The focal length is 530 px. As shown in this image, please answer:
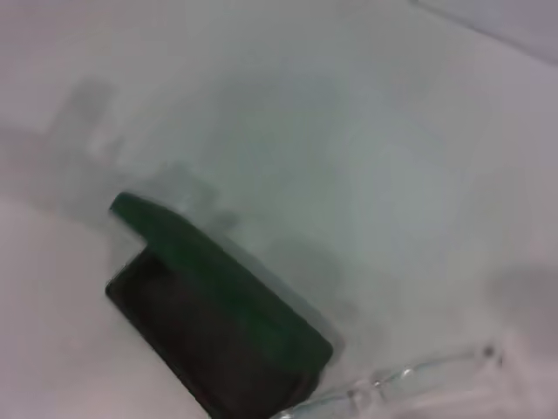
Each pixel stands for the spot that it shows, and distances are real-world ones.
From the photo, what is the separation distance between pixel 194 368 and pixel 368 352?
0.352 ft

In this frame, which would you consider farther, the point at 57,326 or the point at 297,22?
the point at 297,22

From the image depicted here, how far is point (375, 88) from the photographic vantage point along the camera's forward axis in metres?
0.418

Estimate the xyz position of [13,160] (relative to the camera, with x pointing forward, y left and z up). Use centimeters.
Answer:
(47.2, 24.0, 4.5)

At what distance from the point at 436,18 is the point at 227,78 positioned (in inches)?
7.08

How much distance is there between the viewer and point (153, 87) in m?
0.476

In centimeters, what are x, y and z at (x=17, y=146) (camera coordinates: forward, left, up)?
(48.0, 24.0, 5.8)

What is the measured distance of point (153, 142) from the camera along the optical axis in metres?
0.444

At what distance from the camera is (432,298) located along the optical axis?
32.9cm

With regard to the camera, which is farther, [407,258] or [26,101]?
[26,101]

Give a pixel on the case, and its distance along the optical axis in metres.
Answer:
(217, 323), 0.339 metres

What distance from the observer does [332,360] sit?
1.061 ft

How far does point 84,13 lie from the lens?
552mm

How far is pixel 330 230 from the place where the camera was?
36.7 cm

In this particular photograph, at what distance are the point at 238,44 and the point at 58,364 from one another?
300 millimetres

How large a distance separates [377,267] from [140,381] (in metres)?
0.170

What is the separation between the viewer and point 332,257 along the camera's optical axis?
14.05 inches

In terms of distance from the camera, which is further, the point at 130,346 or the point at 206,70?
the point at 206,70
